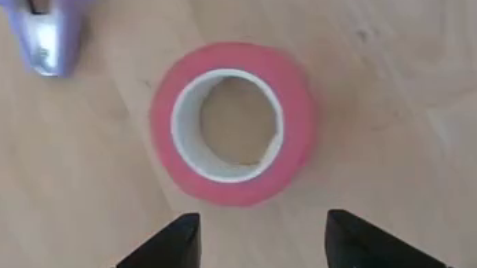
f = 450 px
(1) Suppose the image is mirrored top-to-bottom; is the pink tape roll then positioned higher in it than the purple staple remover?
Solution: yes
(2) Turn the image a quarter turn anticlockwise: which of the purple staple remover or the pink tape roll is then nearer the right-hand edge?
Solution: the pink tape roll
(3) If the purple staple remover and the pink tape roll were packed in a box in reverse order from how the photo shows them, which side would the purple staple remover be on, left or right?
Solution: right
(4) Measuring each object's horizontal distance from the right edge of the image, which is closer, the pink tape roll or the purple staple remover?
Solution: the pink tape roll
